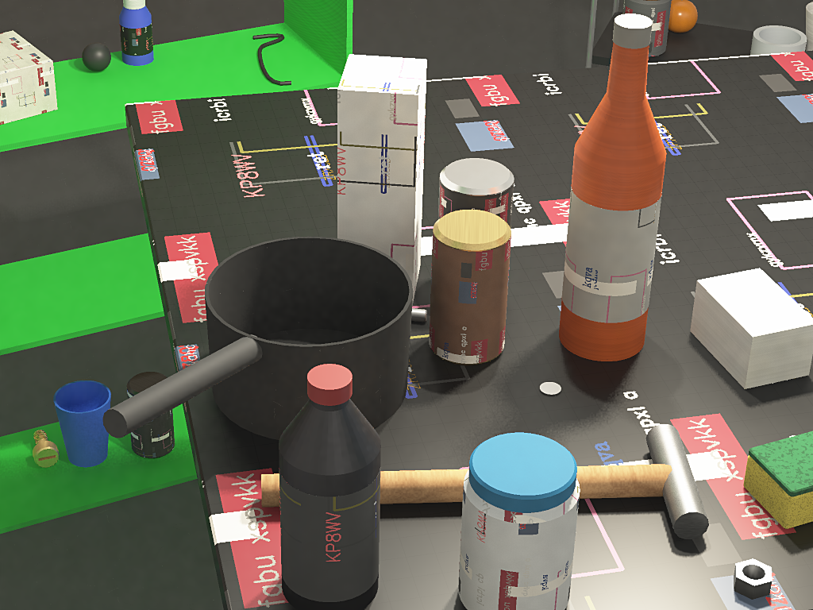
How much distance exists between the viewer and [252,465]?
1.35 meters

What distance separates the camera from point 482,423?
1.40 m

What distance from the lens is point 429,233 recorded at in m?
1.66

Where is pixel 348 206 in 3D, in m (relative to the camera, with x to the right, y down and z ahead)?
(-0.051, -0.086, 1.503)

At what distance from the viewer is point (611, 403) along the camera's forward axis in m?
1.43

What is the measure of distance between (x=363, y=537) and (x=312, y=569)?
0.04 metres

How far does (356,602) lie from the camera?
120.4 cm

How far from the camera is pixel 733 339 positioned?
1.46 m

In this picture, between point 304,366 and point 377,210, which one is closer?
point 304,366

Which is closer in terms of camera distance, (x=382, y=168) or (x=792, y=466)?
(x=792, y=466)

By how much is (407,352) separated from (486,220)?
0.437ft

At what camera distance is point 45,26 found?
157.58 inches

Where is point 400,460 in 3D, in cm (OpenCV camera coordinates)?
(-0.5, 12.4, 135.9)

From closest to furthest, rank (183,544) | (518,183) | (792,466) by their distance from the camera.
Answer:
(792,466) < (518,183) < (183,544)

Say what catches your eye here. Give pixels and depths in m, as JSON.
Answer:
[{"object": "pot", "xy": [291, 310], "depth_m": 1.497}, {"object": "jar", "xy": [518, 524], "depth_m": 1.140}]

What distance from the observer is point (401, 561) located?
125.6 cm

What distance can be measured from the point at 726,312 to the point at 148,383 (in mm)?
1297
